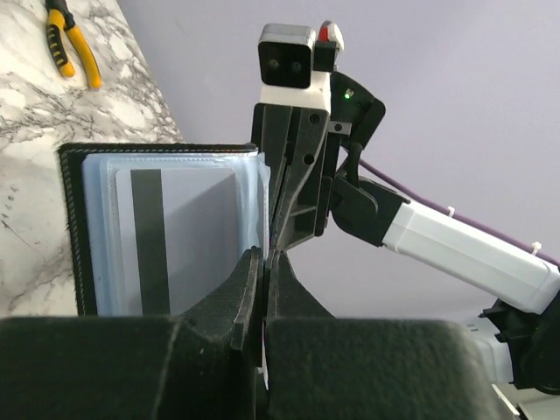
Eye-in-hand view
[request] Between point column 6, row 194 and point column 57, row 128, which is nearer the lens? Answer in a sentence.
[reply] Of point column 57, row 128 and point column 6, row 194, nearest the camera position is point column 6, row 194.
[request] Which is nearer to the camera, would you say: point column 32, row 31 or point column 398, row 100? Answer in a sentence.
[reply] Looking at point column 32, row 31 and point column 398, row 100, what sits nearer the lens is point column 32, row 31.
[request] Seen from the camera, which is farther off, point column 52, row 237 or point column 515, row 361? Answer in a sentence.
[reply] Given point column 52, row 237 and point column 515, row 361, the farther one from the lens is point column 515, row 361.
